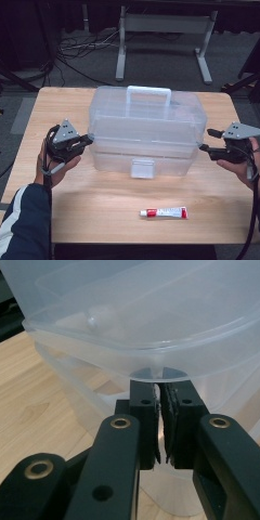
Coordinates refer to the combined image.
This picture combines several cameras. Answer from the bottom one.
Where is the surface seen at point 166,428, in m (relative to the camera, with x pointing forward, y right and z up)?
(0.094, 0.015, -0.015)

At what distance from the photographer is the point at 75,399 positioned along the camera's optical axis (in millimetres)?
259

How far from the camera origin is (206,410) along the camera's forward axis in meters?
0.084

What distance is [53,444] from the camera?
248mm

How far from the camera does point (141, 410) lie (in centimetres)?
8.6

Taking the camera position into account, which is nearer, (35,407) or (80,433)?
(80,433)

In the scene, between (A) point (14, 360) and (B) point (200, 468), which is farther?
(A) point (14, 360)

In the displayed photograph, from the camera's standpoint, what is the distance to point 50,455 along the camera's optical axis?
6.5 cm

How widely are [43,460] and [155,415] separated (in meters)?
0.042

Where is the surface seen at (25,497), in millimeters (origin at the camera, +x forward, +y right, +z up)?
(52, -23, -24)

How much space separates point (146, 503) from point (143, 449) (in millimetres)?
132

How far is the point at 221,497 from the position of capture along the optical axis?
6.8 cm

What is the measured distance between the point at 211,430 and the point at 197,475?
0.057 feet

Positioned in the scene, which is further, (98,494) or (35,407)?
(35,407)

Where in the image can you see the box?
(191, 319)

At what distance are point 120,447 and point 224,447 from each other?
29 millimetres

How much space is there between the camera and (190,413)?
8.3 cm

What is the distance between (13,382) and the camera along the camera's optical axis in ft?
1.065
